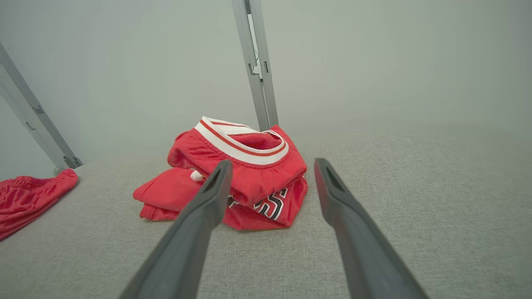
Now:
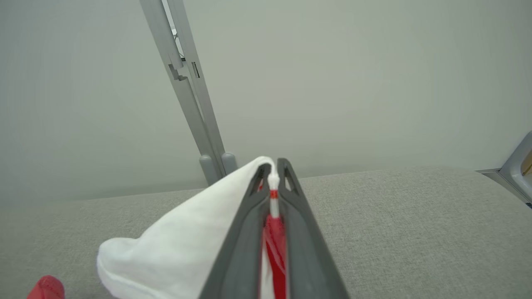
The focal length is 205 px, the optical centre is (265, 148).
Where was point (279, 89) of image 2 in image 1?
[326, 79]
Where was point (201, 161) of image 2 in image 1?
hidden
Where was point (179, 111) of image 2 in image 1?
[250, 98]
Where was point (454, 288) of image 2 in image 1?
[454, 162]
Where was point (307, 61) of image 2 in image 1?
[348, 56]
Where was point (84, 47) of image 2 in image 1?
[194, 53]
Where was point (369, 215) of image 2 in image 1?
[395, 137]
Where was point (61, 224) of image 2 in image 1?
hidden
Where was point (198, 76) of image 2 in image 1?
[267, 71]
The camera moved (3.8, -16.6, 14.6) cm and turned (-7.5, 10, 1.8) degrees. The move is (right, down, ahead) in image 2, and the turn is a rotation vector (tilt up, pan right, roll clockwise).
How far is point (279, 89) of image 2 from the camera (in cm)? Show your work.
Match in image 1: (326, 79)
Lens distortion: small
With the camera's turn undone = (326, 79) rotated by (7.5, -10, -1.8) degrees = (288, 49)
Parallax in y = 49 − 89 = -40 px
Pixels from centre = 49 − 148 = -99 px
Depth = (focal length × move down − pixels from centre × move ahead) ÷ parallax = (205 × (-16.6) − (-99) × 14.6) ÷ (-40) = (-3403 − (-1445.4)) ÷ (-40) = -1957.6 ÷ (-40) = 48.9 cm
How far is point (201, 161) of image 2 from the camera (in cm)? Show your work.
Match in image 1: hidden, so can't triangulate
Depth by eye ≈ 61.1 cm
